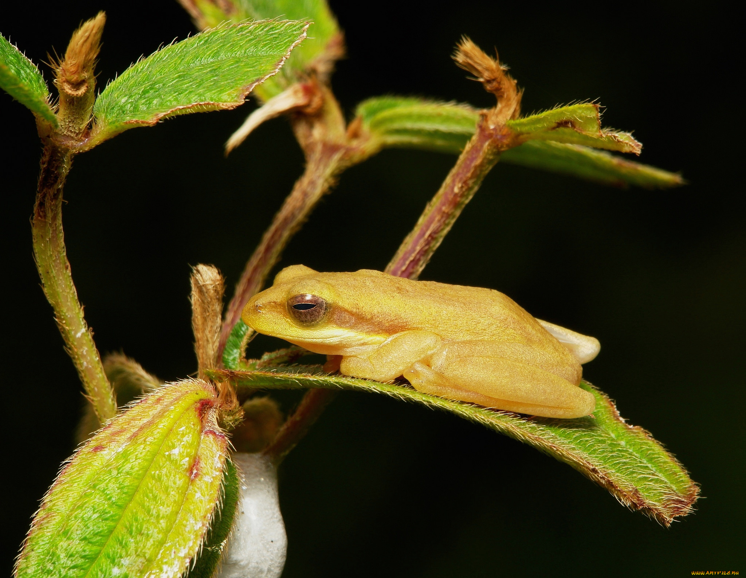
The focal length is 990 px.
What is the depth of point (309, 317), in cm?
7.6
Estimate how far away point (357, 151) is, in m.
0.081
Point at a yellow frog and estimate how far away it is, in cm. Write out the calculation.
Pixel: (430, 337)
Edges: (256, 295), (594, 399)
Size in pixels = sqrt((594 - 256)^2 + (399 - 295)^2) = 354 px
Real size: about 2.7 cm
Distance = focal length * real size / size in pixels = 990 * 2.7 / 354 = 7.6 cm
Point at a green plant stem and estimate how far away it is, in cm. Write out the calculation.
Pixel: (414, 249)
Edges: (274, 459), (501, 124)
Size in pixels = sqrt((501 - 274)^2 + (459 - 124)^2) = 405 px
Real size: about 2.9 cm
Distance = focal length * real size / size in pixels = 990 * 2.9 / 405 = 7.1 cm
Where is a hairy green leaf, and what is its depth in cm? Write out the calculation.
Pixel: (555, 438)
Edges: (215, 371), (697, 487)
Size in pixels = sqrt((697 - 215)^2 + (487 - 371)^2) = 496 px
Real size: about 3.0 cm
Distance = focal length * real size / size in pixels = 990 * 3.0 / 496 = 6.0 cm
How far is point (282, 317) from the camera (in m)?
0.075
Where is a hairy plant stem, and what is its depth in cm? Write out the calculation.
Pixel: (63, 280)
Edges: (48, 141), (99, 421)
Size in pixels = sqrt((99 - 48)^2 + (421 - 141)^2) = 285 px
Real size: about 1.8 cm
Distance = focal length * real size / size in pixels = 990 * 1.8 / 285 = 6.3 cm
